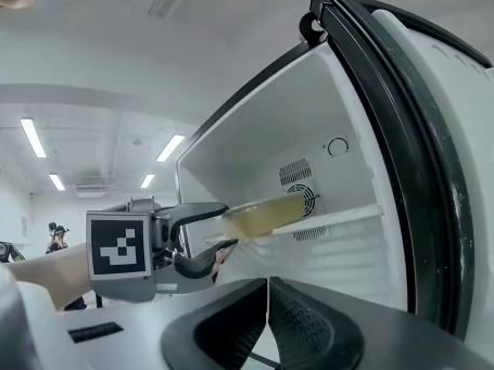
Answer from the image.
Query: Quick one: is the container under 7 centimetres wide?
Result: yes
